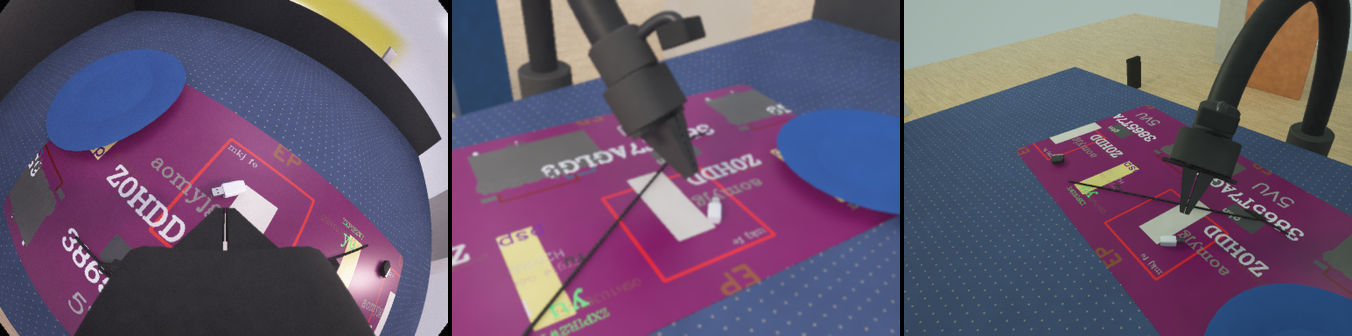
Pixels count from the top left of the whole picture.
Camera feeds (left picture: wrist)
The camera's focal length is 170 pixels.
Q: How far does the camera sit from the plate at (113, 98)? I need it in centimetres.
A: ~20.6 centimetres
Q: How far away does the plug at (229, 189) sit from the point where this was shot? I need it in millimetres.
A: ~171 millimetres
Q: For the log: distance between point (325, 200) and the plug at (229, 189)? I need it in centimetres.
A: ~13.7 centimetres
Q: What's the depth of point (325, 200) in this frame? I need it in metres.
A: ~0.198 metres
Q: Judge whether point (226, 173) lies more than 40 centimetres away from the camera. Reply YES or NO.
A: NO
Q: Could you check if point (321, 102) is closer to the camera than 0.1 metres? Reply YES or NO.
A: NO
